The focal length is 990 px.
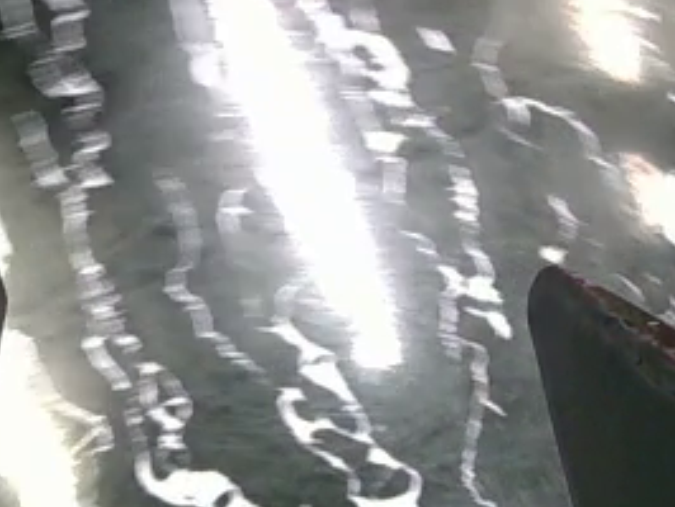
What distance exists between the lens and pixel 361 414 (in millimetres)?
374

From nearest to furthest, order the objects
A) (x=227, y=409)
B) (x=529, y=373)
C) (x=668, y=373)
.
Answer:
1. (x=668, y=373)
2. (x=227, y=409)
3. (x=529, y=373)

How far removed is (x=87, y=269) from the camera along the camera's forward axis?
327 mm

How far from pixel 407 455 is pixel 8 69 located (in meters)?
0.203

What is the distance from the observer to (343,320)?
0.361 meters

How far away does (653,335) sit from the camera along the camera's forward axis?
116 mm

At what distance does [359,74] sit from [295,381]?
0.368 feet

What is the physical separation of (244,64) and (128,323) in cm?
9.6

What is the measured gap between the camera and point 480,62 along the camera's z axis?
1.148 ft

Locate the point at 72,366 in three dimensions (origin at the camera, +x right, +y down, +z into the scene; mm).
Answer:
(-90, 38, 335)

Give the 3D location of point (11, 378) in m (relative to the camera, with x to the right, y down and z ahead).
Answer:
(-0.109, 0.042, 0.329)

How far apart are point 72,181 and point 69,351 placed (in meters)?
0.059

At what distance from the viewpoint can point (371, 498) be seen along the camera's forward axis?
38.5 centimetres

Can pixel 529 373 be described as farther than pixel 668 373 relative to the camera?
Yes

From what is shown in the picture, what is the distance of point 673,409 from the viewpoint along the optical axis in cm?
10.2

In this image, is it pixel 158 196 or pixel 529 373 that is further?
pixel 529 373

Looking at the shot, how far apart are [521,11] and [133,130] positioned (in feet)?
0.469

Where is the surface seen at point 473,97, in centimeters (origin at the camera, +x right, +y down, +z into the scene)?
(4.8, -5.6, 35.3)

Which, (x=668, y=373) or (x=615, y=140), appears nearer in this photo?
(x=668, y=373)

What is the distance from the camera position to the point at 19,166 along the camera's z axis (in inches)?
12.23

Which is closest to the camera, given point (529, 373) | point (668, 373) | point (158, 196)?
point (668, 373)

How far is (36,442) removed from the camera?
33.8 centimetres

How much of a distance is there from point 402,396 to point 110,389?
10.8cm
